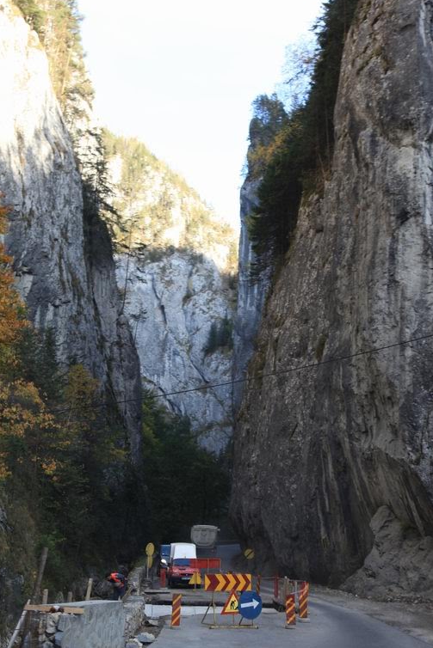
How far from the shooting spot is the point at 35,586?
20.0m

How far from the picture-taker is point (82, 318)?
4928 centimetres

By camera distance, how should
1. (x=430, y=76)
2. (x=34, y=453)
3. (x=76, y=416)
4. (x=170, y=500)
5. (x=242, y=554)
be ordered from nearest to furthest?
1. (x=430, y=76)
2. (x=34, y=453)
3. (x=76, y=416)
4. (x=242, y=554)
5. (x=170, y=500)

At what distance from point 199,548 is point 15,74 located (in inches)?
1335

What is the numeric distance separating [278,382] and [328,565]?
1129cm

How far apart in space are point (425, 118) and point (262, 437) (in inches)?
805

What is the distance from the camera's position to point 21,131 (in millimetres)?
44756

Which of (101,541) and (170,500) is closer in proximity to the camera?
(101,541)

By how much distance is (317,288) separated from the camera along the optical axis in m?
36.4

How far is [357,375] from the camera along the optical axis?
2760cm

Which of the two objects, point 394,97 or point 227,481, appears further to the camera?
point 227,481

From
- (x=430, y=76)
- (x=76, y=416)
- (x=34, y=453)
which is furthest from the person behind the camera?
(x=76, y=416)

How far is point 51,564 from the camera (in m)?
27.8

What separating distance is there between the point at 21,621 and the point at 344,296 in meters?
20.6

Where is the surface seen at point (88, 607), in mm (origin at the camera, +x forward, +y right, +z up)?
(10746, -1832, -4052)

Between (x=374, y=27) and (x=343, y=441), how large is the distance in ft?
56.1

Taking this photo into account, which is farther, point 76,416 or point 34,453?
point 76,416

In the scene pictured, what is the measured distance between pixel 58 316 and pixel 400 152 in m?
25.5

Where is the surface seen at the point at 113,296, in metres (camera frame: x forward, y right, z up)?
(60.87, -8.30, 2.24)

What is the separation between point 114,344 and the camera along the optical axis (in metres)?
59.8

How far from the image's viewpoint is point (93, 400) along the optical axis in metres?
44.8

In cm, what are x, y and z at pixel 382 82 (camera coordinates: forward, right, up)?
(2882, 634, 921)

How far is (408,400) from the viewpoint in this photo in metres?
23.7
